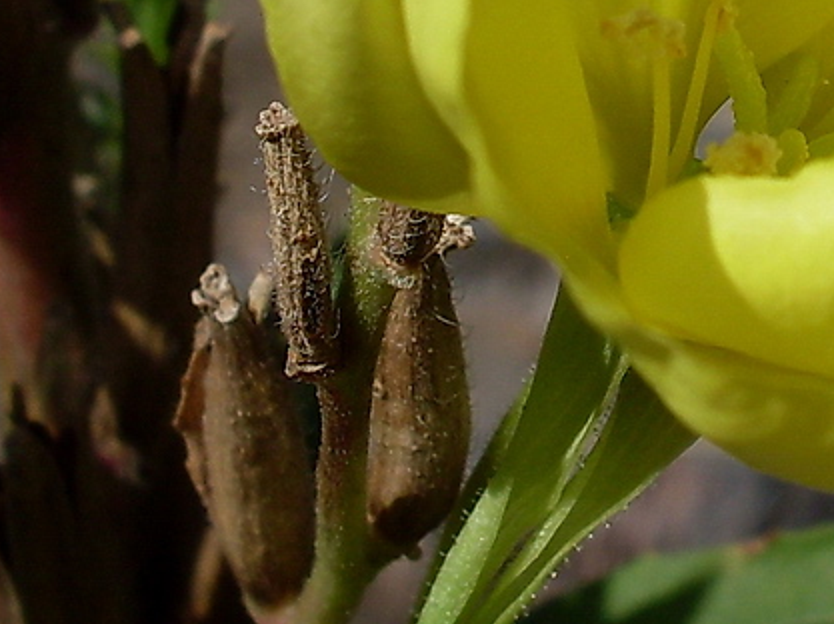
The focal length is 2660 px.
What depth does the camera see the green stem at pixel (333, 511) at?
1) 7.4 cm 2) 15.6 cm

2)

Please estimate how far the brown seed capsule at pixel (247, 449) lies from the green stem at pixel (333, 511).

0.7 cm

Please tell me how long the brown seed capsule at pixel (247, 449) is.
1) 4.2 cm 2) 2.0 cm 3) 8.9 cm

2)

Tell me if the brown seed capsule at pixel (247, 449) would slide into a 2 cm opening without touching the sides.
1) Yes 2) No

1)

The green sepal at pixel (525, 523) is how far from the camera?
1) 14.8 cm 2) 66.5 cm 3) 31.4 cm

1)

